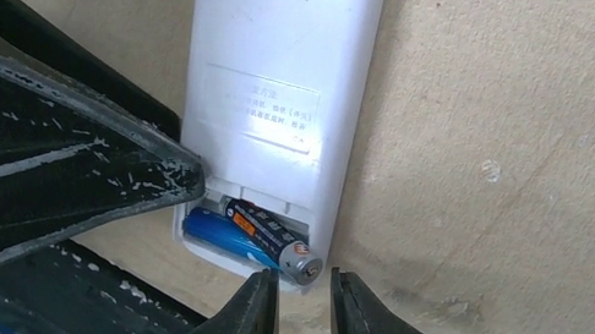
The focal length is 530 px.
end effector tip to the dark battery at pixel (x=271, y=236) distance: 0.8 inches
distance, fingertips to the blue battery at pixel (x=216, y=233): 1.7 inches
